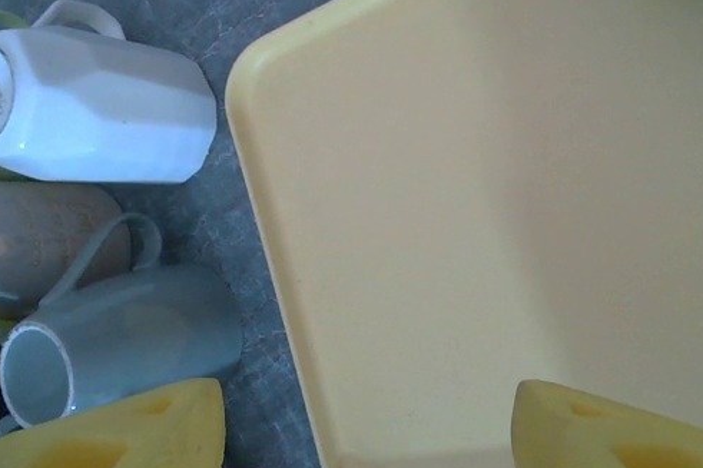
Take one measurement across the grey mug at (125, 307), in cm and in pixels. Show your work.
True span ~ 11.1 cm
Opposite edges: (8, 338), (226, 282)
Span in pixels = sqrt((226 - 8)**2 + (338 - 282)**2) = 225 px
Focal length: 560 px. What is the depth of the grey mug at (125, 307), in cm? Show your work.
Depth = focal length * true span / span in pixels = 560 * 11.1 / 225 = 27.6 cm
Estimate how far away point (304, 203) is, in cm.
30.8
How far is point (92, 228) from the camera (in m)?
0.34
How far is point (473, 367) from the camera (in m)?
0.27
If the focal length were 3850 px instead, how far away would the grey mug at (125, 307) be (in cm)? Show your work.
Depth = focal length * true span / span in pixels = 3850 * 11.1 / 225 = 189.9 cm
